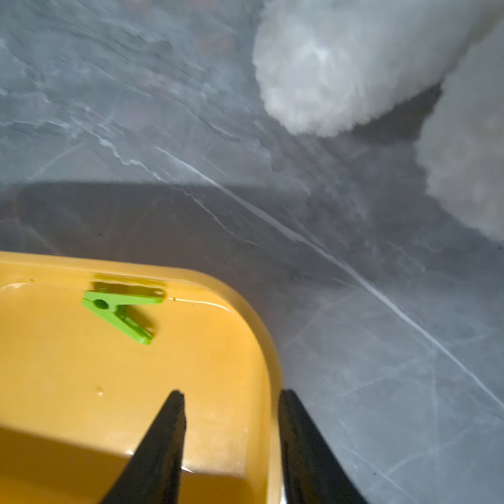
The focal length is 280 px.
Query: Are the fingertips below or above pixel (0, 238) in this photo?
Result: In the photo, the fingertips are below pixel (0, 238).
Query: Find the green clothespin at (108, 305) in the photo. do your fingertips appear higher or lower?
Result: The fingertips are lower in the photo.
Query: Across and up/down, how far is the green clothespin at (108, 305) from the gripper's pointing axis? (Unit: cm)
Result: Shift 7.6 cm to the left and 2.8 cm down.
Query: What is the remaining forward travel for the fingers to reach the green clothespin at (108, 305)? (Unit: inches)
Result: 3.4 in along the approach axis.
